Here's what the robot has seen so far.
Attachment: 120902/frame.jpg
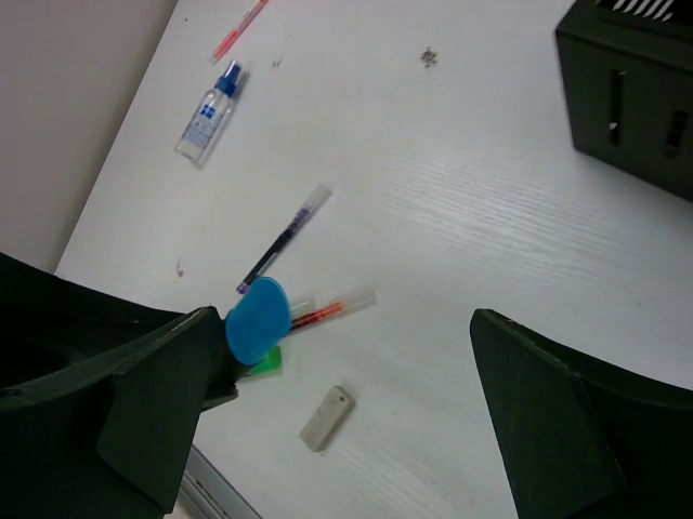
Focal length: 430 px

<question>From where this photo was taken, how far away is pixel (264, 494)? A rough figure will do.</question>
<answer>37 centimetres</answer>
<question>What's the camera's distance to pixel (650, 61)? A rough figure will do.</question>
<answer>18 centimetres</answer>
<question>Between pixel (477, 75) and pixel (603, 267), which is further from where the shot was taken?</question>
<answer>Pixel (477, 75)</answer>
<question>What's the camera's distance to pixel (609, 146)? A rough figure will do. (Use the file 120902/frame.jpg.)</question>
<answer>27 centimetres</answer>
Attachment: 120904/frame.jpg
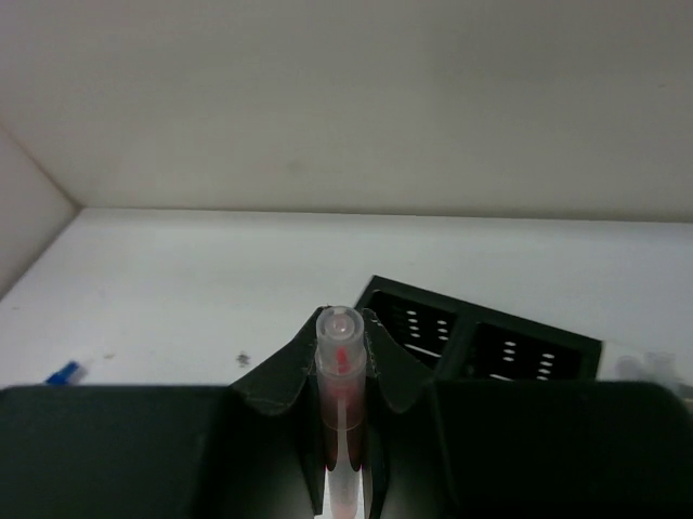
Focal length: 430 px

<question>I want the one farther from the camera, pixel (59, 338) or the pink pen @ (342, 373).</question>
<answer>Pixel (59, 338)</answer>
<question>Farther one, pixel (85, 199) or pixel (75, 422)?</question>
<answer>Pixel (85, 199)</answer>
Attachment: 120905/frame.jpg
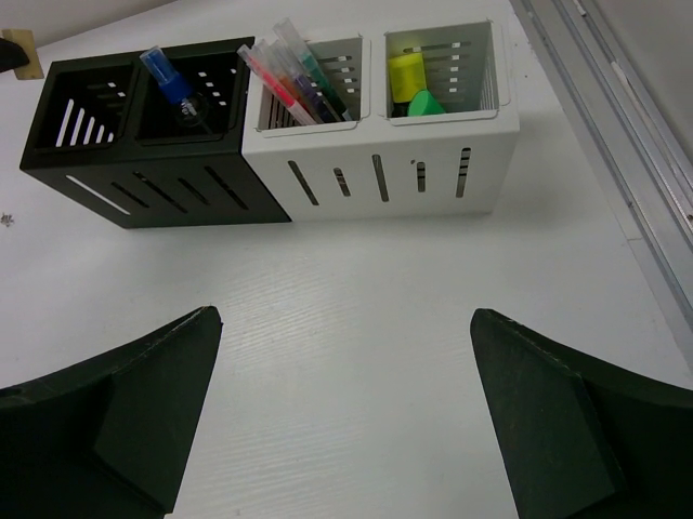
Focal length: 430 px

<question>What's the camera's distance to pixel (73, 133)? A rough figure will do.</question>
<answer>37 centimetres</answer>
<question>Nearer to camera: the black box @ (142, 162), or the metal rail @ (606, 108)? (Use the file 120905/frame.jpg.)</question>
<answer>The black box</answer>
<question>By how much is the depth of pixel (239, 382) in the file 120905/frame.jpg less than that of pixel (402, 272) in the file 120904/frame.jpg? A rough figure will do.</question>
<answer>17 centimetres</answer>
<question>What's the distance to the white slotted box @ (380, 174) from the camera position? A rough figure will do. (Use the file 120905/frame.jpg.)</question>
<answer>32 centimetres</answer>
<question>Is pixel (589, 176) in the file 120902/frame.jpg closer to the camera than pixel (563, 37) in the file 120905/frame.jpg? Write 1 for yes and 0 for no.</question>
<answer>1</answer>
